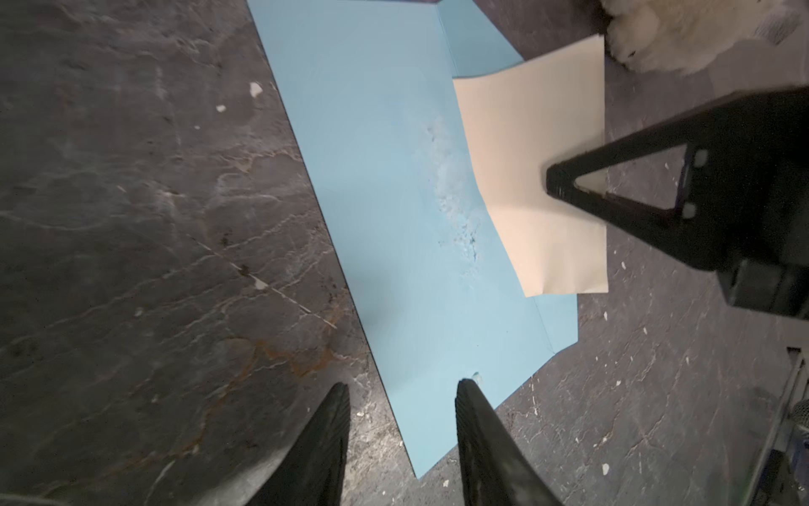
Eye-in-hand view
Which way should the wrist camera pan, right or left, to bring the cream plush toy to the middle of the image? right
If I flick the cream plush toy sideways toward whichever left-or-right border of the image is closest, does it go left or right? right
